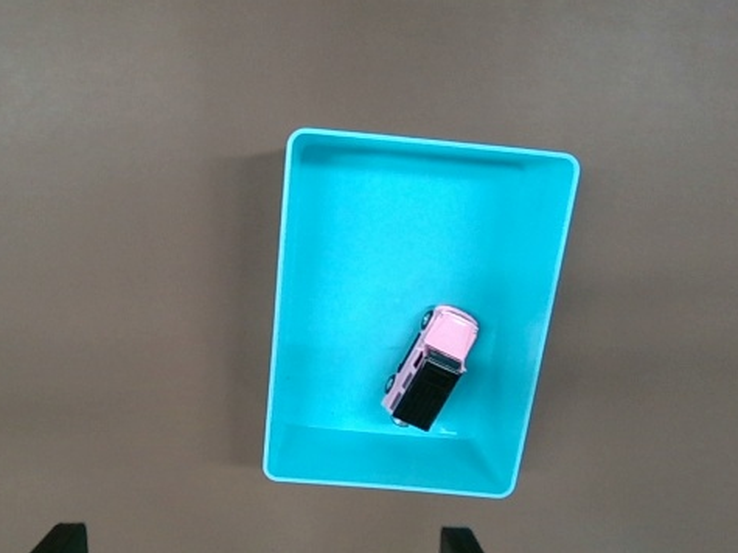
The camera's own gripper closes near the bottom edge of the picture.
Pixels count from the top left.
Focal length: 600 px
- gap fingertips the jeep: 44 centimeters.
